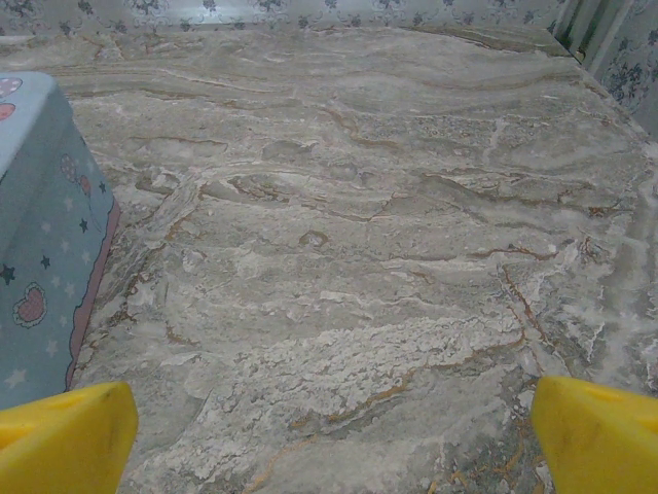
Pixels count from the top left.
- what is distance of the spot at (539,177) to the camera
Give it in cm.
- about 24.4 cm
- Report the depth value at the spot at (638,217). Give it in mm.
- about 223 mm
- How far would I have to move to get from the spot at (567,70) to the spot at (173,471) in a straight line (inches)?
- about 15.3 in
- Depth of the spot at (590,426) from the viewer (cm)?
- about 7.5 cm
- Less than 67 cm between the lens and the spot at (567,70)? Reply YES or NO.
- YES
